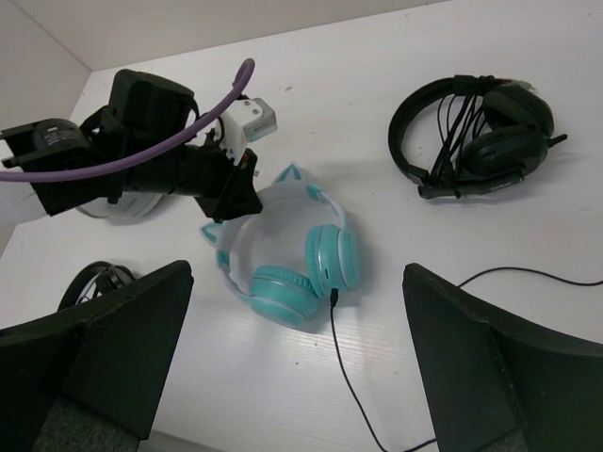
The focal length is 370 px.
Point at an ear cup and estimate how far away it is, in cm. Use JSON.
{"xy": [284, 296], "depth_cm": 40.8}
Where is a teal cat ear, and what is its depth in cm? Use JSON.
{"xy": [292, 173], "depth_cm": 54.3}
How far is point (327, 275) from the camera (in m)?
0.408
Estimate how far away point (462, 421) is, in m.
0.091
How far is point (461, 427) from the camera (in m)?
0.092
